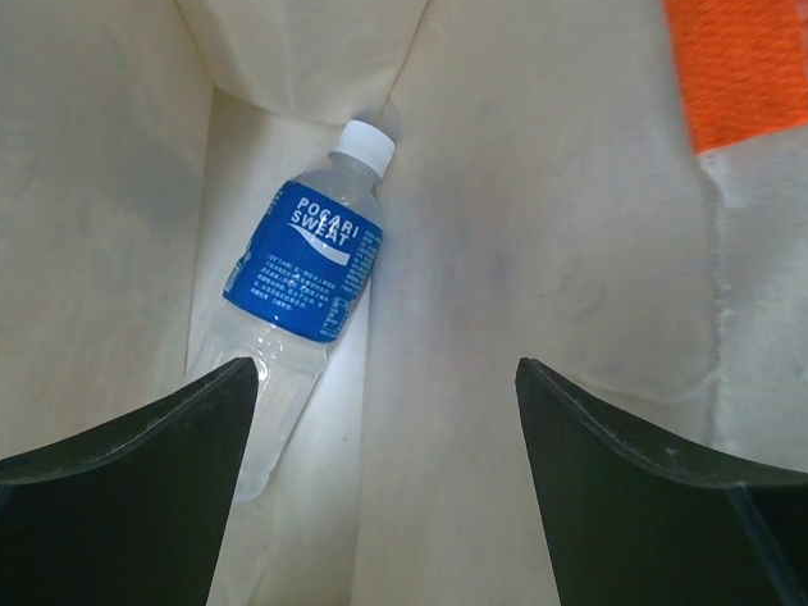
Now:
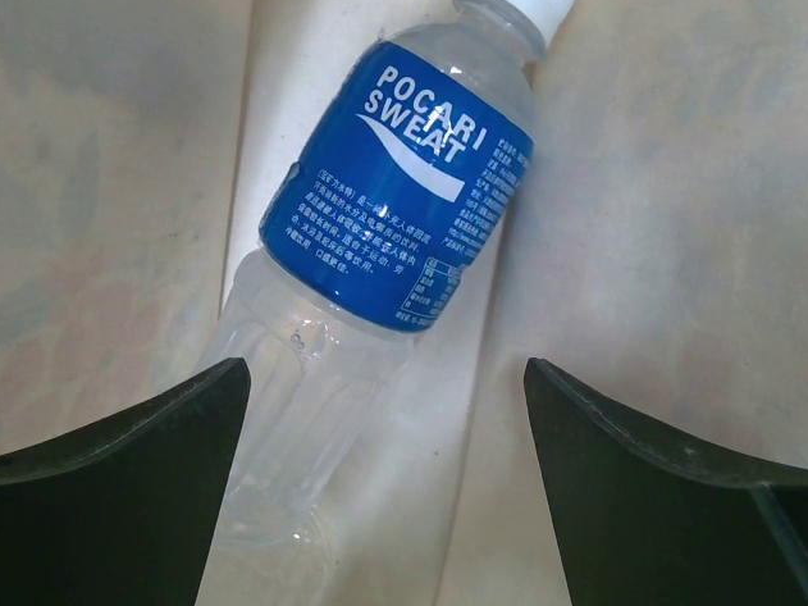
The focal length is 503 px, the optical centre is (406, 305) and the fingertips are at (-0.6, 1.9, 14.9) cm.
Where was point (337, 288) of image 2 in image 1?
[285, 320]
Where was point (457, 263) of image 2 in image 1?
[349, 299]
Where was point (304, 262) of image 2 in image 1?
[263, 307]
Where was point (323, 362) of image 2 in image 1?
[278, 365]
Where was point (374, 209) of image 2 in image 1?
[304, 273]
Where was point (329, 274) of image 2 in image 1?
[280, 312]
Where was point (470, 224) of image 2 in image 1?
[355, 277]
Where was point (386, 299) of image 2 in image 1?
[313, 322]
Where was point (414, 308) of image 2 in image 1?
[329, 326]
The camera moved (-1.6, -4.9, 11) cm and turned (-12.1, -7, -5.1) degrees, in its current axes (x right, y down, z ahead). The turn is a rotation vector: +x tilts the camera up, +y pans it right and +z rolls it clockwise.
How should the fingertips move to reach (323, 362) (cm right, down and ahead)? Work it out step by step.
In image 1: (278, 365)
Lens distortion: small
Without the rotation = (278, 365) rotated by (12.1, 7, 5.1) degrees = (342, 250)
Shift in y = 250 - 362 = -112 px
Pixels from centre = 250 - 305 = -55 px
Depth = (focal length * move down - pixels from centre * move ahead) / shift = (503 * (-4.9) - (-55) * 11) / (-112) = (-2464.7 - (-605)) / (-112) = -1859.7 / (-112) = 16.6 cm
Right of the camera = (x - centre x) * depth / focal length = (323 - 406) * 16.6 / 503 = -2.7 cm
Down from the camera = (y - centre y) * depth / focal length = (362 - 305) * 16.6 / 503 = 1.9 cm
Offset = (right, down, depth) - fingertips = (-2.7, 1.9, 16.6) - (-0.6, 1.9, 14.9) = (-2.1, 0.0, 1.7) cm
Between the fingers? maybe
